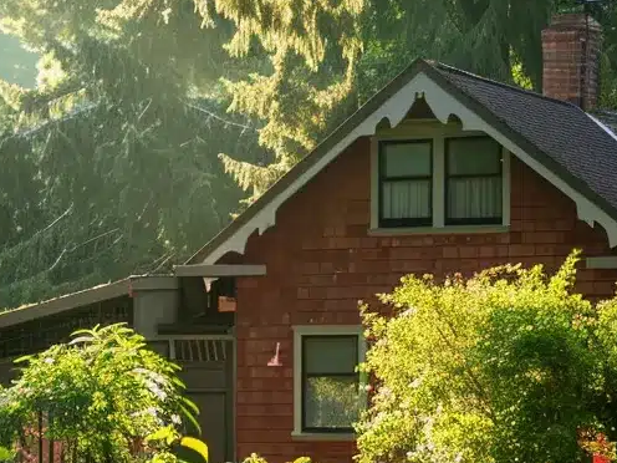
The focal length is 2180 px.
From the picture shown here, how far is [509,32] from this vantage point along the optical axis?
36.7 m

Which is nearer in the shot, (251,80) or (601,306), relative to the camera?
(601,306)

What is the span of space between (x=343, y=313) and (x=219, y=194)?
2526cm

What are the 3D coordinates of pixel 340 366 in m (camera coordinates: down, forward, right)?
(1.68, 27.34, 0.39)

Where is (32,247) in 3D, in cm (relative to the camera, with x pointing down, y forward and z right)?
(38, 5266, -668)

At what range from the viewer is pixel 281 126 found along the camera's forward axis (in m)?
43.4

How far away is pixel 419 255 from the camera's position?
27.0 meters

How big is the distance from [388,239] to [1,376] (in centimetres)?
526

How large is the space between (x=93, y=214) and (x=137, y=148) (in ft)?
6.80

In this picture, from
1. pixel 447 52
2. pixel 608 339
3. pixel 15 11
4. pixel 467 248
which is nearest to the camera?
pixel 608 339

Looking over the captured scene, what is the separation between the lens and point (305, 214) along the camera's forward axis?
89.7ft

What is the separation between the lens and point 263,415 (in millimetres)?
27574

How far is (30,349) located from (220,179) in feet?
78.2

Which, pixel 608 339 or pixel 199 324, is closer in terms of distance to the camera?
pixel 608 339

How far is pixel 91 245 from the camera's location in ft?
173

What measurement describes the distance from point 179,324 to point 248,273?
1616mm

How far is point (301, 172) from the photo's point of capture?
2683 cm

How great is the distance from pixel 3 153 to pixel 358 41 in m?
15.1

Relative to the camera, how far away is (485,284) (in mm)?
19279

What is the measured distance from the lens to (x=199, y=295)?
95.1 ft

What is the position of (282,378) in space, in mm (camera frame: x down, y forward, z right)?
(1851, 27473, -324)

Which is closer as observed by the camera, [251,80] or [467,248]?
[467,248]

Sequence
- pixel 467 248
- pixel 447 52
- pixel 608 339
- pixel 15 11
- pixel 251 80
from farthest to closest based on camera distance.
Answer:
pixel 15 11
pixel 251 80
pixel 447 52
pixel 467 248
pixel 608 339
